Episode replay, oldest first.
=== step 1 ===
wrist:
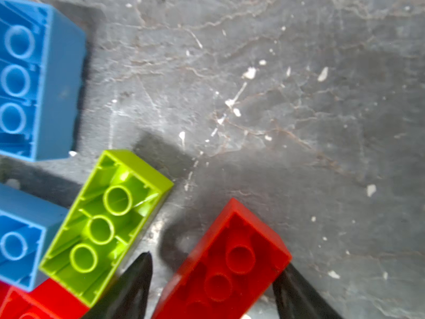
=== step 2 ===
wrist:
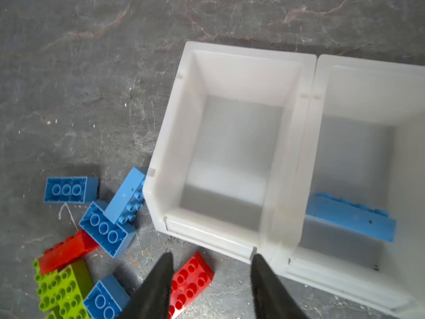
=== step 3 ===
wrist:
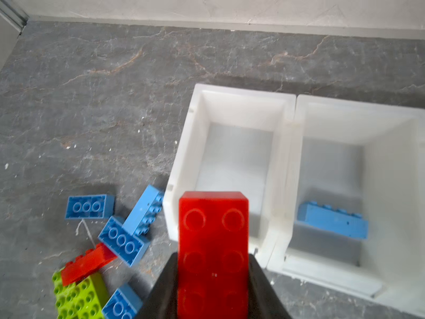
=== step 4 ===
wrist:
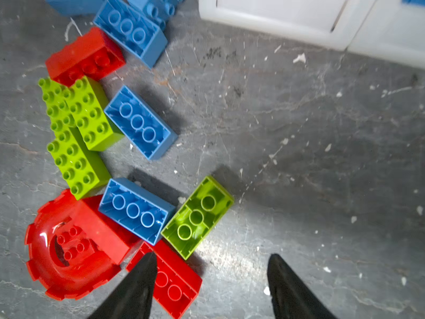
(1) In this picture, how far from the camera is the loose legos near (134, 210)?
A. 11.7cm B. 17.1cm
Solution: B
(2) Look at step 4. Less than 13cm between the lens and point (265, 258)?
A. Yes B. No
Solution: B
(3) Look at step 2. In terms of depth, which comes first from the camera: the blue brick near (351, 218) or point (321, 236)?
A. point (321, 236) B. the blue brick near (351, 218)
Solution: B
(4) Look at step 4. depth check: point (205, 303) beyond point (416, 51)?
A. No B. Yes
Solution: B
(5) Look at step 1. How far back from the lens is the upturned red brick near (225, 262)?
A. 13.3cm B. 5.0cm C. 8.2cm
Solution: C
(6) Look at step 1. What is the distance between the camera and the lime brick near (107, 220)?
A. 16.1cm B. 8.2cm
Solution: B
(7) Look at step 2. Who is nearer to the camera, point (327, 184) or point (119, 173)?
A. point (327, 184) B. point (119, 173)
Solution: A
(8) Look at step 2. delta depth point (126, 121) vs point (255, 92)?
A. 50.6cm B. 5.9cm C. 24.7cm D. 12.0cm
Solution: B
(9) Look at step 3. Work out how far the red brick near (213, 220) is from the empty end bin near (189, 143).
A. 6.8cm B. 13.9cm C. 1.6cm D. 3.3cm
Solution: B
